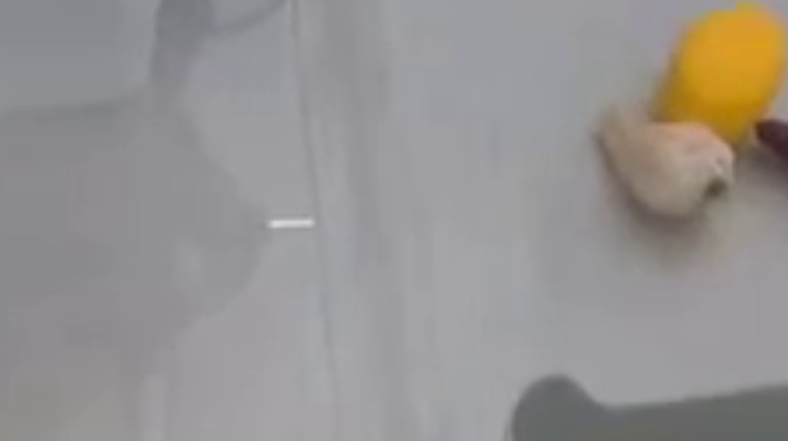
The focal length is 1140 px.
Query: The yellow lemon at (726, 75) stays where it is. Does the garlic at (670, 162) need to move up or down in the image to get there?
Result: Up.
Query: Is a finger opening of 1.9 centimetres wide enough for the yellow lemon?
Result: No.
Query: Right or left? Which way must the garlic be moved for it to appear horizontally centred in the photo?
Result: Left.
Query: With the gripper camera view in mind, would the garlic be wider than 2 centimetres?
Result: Yes.
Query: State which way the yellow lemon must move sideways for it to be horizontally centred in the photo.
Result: Left.
